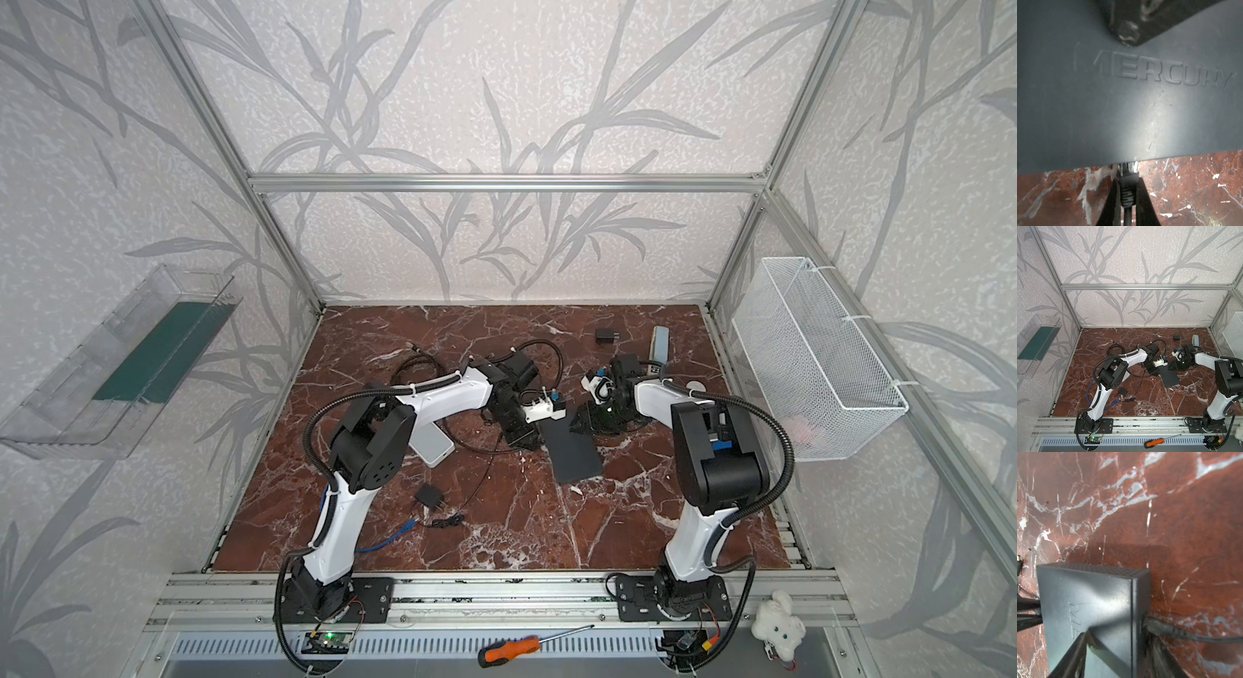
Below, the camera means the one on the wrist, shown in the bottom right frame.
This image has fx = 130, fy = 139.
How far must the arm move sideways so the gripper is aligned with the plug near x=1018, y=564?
5.5 in left, approximately.
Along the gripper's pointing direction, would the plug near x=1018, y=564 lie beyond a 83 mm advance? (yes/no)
yes
